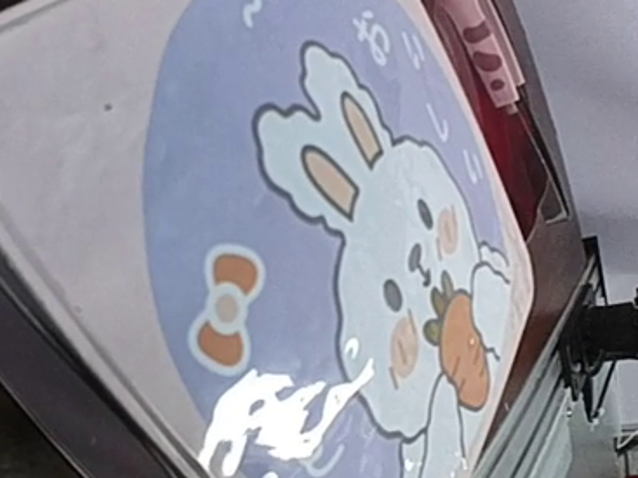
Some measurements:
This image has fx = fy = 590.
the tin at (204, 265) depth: 0.106 m
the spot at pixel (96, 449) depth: 0.113 m
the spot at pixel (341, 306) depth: 0.133 m
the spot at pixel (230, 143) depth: 0.115 m
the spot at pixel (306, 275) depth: 0.126 m
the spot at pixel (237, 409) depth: 0.107 m
